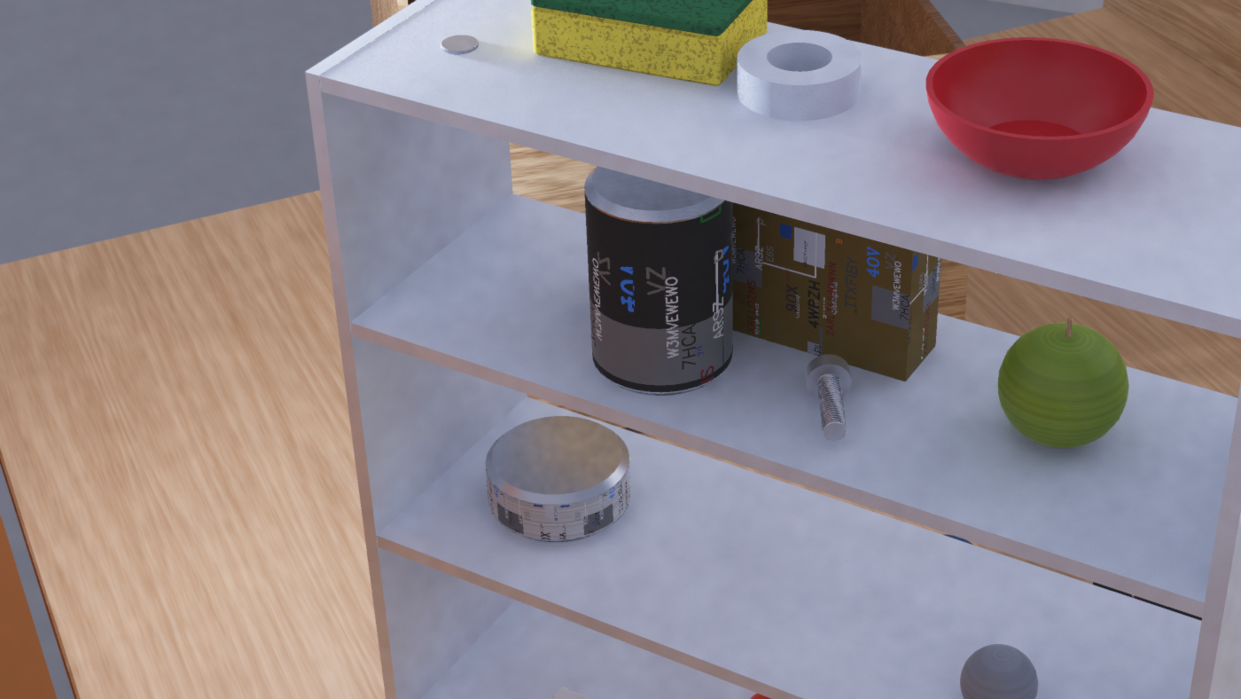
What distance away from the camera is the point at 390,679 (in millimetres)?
1291

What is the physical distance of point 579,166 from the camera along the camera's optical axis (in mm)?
1380

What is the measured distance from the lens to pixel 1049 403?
3.263 feet

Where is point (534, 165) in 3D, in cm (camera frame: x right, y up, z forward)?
(-5.7, 12.1, 137.3)

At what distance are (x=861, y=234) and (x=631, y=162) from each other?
4.69 inches

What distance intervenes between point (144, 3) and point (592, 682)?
10.593 feet

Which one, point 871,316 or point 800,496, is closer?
point 871,316

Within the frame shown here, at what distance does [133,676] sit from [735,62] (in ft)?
2.00

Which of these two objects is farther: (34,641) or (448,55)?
(448,55)

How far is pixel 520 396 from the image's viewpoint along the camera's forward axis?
1.33 meters

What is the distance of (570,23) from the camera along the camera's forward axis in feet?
3.44

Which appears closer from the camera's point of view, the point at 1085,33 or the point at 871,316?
the point at 871,316

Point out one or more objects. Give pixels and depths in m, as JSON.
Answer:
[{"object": "can", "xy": [558, 478], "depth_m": 1.208}, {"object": "coin", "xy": [459, 44], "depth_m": 1.079}]

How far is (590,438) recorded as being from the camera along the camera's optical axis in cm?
123.9

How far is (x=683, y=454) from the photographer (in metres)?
1.28

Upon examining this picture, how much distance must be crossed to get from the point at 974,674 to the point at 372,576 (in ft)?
1.24

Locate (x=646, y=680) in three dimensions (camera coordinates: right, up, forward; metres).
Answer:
(0.017, -0.211, 1.332)

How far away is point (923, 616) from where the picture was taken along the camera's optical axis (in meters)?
1.15
